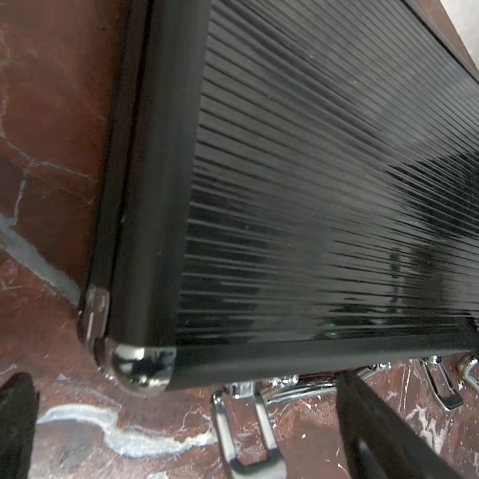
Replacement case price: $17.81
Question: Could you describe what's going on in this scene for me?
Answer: A black case with a ridged, shiny top and a silver metal corner rests on a reddish-brown marbled surface with pale veins. Chrome latches stick out from its front edge. Two dark gripper fingers reach in from the bottom of the view.

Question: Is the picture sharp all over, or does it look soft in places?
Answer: Soft in places

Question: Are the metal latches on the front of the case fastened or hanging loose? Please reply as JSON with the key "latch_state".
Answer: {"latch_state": "hanging loose"}

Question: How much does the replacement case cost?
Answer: $17.81

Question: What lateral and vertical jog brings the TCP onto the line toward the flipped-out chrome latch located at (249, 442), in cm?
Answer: 2.7 cm right / 11.3 cm down

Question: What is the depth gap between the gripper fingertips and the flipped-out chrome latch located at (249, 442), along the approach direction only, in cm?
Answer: 5.0 cm

